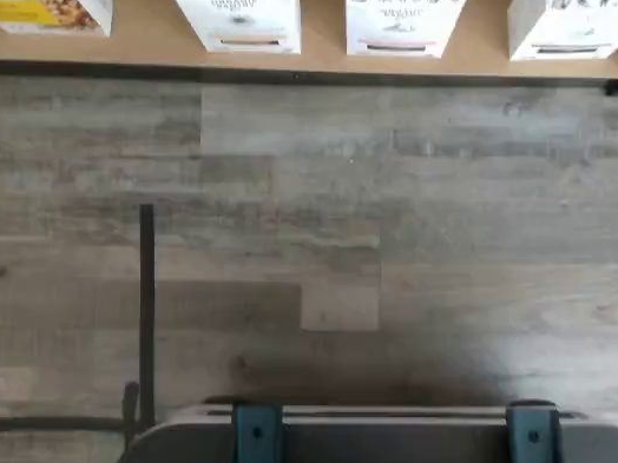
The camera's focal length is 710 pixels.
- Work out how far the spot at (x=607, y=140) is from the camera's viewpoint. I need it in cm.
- 95.3 cm
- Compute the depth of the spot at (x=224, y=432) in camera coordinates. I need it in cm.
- 61.5 cm
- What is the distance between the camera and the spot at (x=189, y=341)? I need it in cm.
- 95.8 cm
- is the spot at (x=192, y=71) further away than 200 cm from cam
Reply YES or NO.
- NO
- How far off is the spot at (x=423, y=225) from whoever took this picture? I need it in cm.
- 95.4 cm
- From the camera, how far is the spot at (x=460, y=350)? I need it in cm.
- 93.7 cm
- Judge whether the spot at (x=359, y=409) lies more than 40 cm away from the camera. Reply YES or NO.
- YES
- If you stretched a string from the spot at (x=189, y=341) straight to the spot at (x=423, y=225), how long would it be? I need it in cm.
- 35.2 cm
